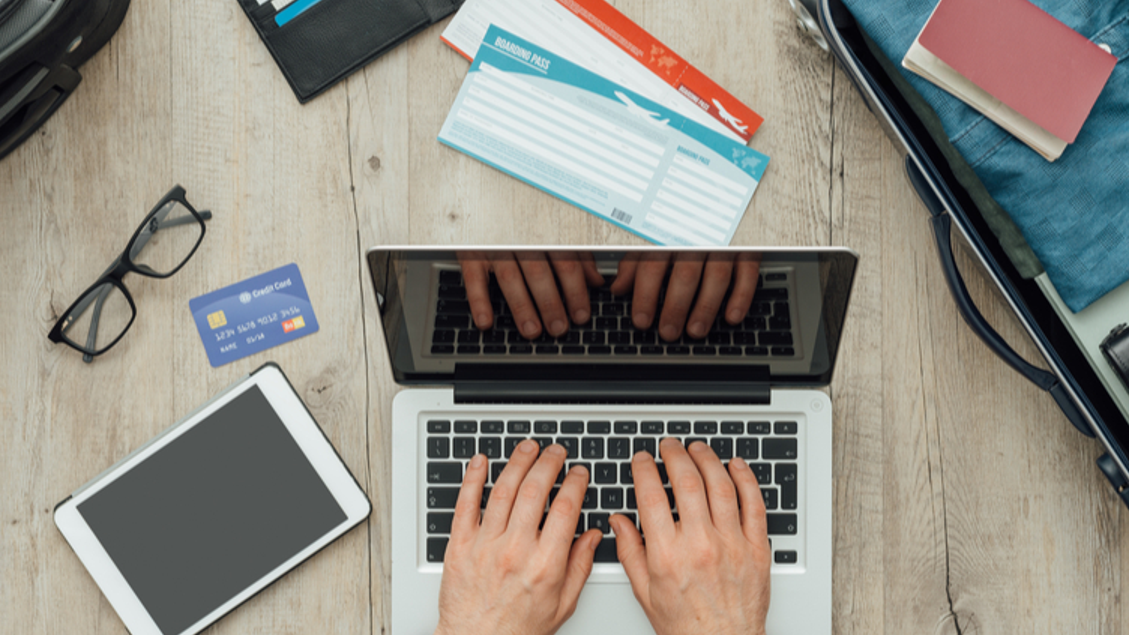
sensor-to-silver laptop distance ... 31.0 inches.
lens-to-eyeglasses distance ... 31.7 inches.
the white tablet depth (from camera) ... 31.0 inches.
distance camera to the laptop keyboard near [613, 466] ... 31.1 inches.
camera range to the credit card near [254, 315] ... 31.7 inches.
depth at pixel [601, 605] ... 31.0 inches.
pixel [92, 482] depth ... 31.3 inches.
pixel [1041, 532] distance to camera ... 31.9 inches.
